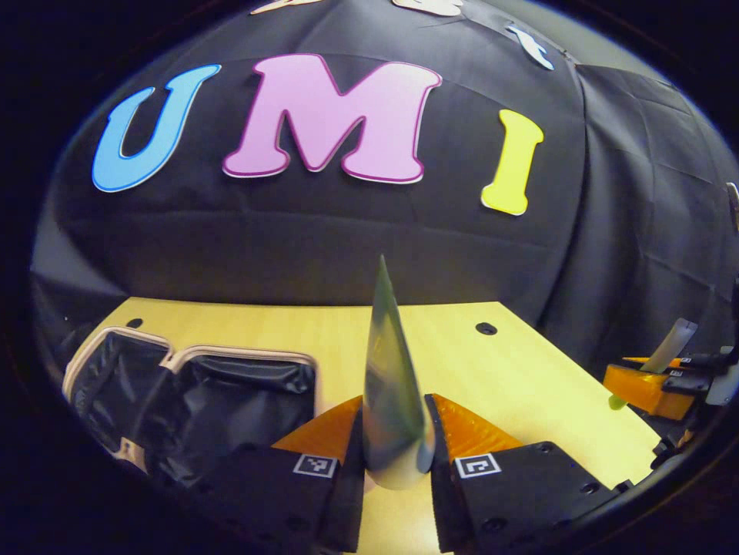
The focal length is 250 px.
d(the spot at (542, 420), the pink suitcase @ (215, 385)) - 51.5 cm
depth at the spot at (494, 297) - 65.2 cm
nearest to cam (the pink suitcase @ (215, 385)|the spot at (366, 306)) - the pink suitcase @ (215, 385)
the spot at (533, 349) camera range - 43.9 cm
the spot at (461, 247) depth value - 53.2 cm
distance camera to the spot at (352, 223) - 45.6 cm
